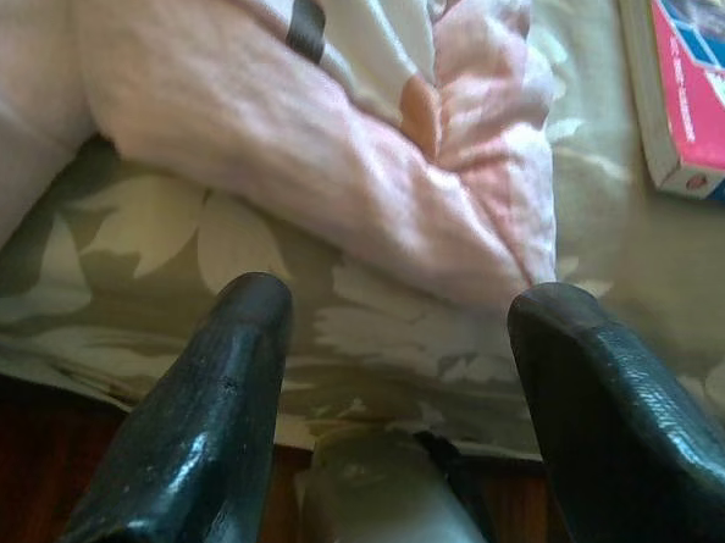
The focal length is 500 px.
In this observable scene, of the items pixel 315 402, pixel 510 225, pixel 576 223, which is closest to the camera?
pixel 510 225

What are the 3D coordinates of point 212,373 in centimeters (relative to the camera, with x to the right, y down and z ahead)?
(-1.9, 1.3, 6.3)

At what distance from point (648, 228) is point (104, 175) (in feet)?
0.624

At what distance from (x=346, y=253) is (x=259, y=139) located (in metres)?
0.048

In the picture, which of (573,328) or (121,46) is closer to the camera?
(573,328)

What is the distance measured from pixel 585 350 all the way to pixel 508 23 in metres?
0.139

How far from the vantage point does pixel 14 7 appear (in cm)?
13.2

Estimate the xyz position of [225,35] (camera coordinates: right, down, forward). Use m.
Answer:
(-0.036, -0.061, 0.127)

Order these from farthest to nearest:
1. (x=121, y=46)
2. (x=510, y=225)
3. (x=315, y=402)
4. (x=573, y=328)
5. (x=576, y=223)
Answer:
(x=315, y=402) → (x=576, y=223) → (x=510, y=225) → (x=121, y=46) → (x=573, y=328)

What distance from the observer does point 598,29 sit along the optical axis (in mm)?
206

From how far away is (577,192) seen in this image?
17.8 centimetres

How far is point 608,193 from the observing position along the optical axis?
0.177 meters

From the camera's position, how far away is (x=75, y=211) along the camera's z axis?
0.165 m

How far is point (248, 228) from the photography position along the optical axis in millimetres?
163

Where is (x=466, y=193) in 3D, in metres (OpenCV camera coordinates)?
(0.032, -0.024, 0.150)

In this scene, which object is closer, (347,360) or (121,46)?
(121,46)

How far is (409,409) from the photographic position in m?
0.300

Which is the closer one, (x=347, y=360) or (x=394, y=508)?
(x=394, y=508)

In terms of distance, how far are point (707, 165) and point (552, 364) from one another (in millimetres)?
126

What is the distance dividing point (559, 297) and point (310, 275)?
99 millimetres

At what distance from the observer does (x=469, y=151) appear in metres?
0.153

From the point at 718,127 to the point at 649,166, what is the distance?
27mm

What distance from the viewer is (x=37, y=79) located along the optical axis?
13.4 cm
